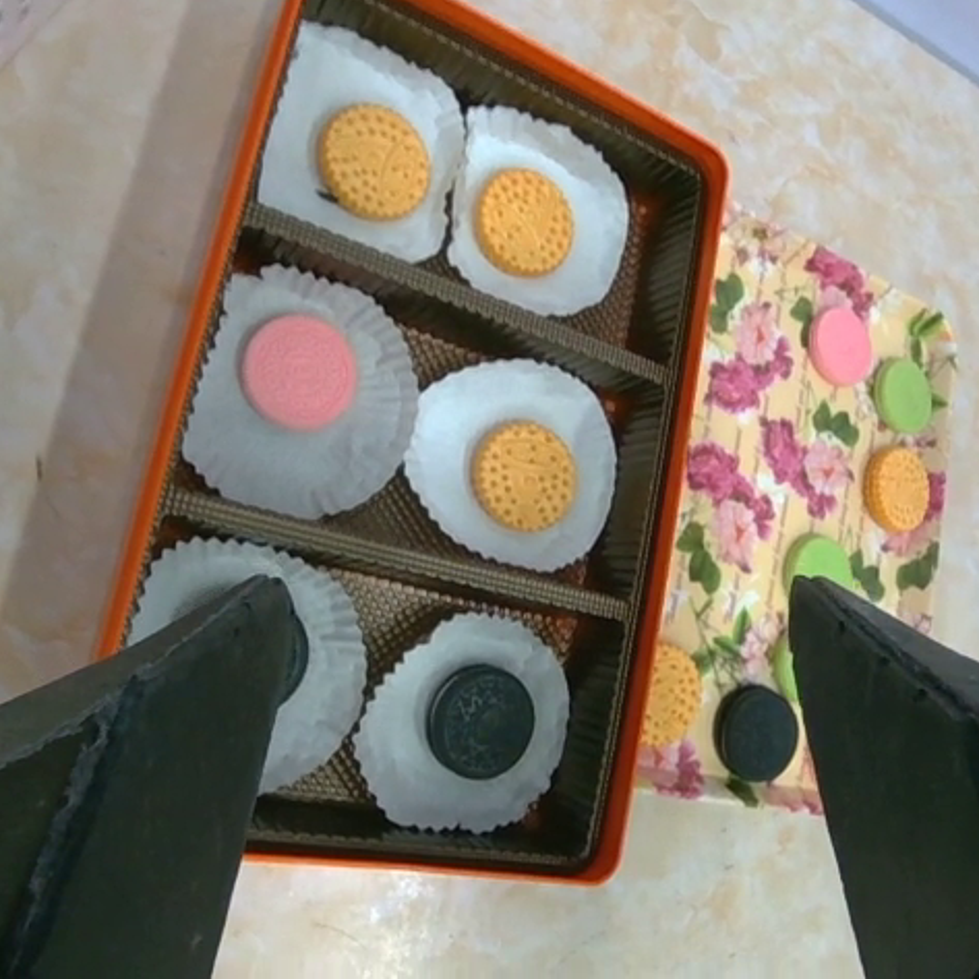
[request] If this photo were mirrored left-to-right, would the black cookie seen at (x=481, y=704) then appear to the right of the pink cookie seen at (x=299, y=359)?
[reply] no
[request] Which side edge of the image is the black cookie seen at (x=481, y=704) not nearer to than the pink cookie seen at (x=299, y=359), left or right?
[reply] left
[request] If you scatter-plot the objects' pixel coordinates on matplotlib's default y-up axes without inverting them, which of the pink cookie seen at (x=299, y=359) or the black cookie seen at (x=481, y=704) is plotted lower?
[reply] the pink cookie
